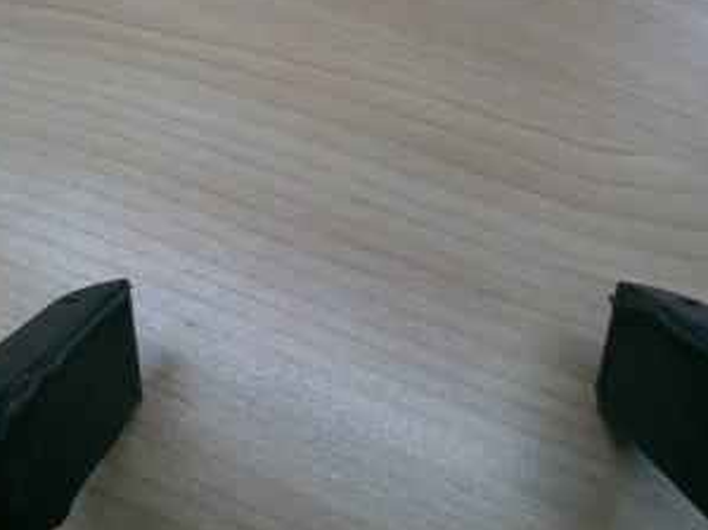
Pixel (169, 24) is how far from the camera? Roughly 5.7in from the viewpoint.
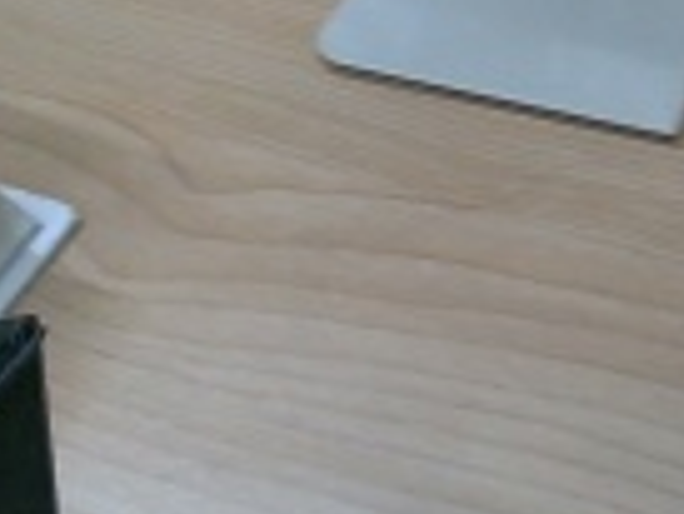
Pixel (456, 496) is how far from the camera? Roughly 6.7in from the viewpoint.
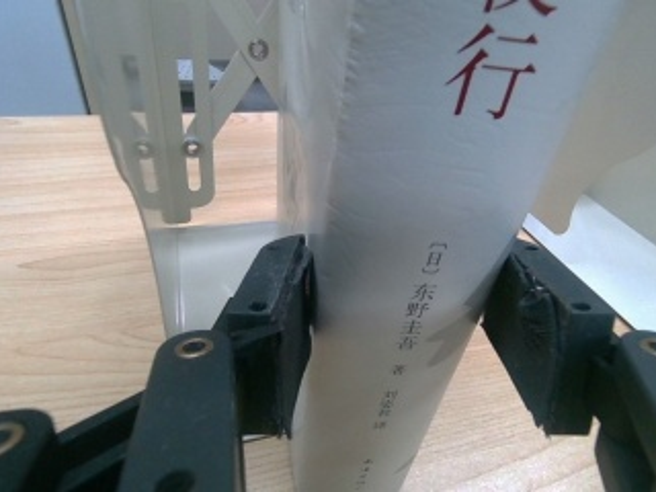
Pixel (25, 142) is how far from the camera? Roughly 12.5in from the viewpoint.
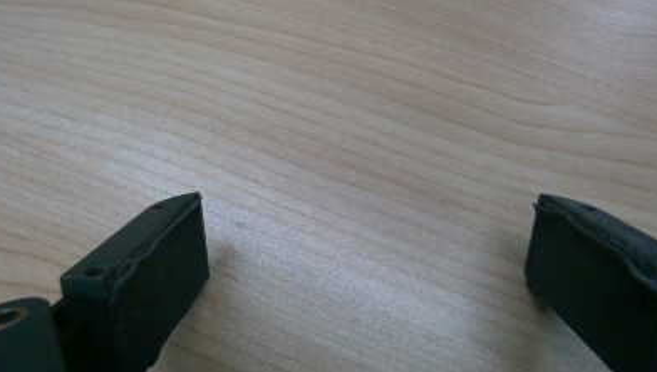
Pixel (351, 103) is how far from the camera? Roughly 5.1in from the viewpoint.
